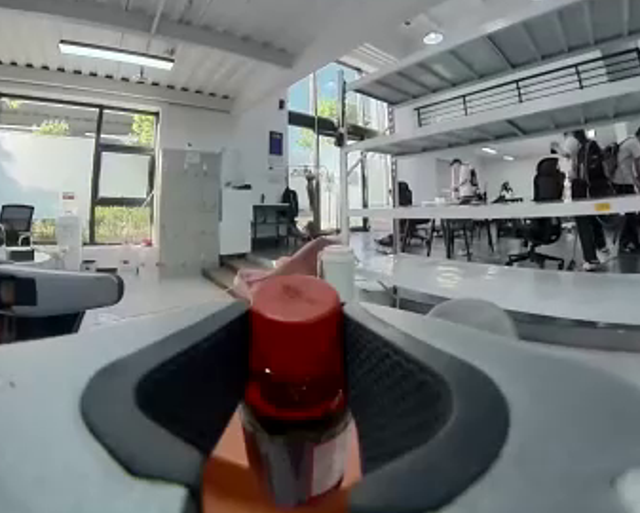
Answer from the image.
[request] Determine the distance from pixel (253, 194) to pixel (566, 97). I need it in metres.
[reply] about 4.50 m
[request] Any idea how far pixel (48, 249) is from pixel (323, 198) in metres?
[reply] about 4.59 m
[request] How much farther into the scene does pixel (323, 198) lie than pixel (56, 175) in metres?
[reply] about 2.43 m
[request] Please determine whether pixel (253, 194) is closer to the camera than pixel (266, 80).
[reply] no
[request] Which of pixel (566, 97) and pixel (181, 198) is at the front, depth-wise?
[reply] pixel (566, 97)
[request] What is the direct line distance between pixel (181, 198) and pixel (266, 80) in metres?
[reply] about 2.08 m
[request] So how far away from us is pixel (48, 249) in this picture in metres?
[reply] about 2.84 m
